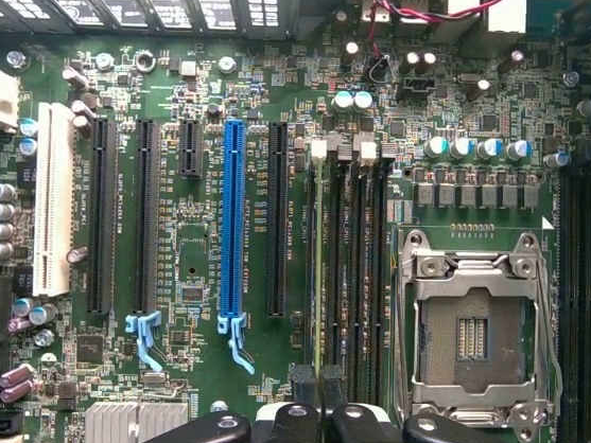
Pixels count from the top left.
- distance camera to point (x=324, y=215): 0.201 m
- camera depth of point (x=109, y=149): 0.194 m
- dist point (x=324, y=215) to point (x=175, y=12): 0.114 m
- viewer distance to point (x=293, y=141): 0.203 m
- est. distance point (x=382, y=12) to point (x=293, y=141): 0.071 m
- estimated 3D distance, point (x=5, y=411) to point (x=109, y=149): 0.132 m
